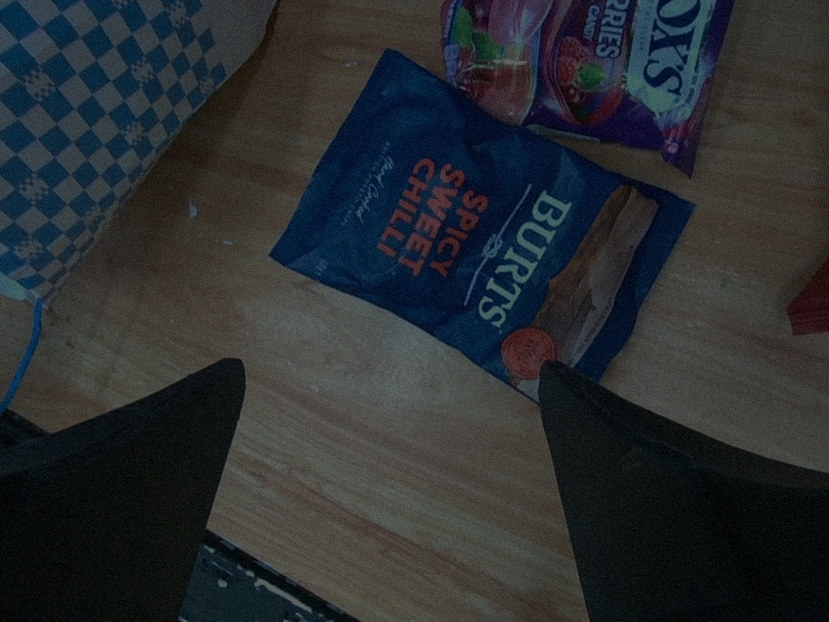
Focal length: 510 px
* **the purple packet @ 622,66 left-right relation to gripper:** right
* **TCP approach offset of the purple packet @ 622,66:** 16 centimetres
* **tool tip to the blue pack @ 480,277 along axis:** 11 centimetres
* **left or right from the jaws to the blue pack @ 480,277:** right
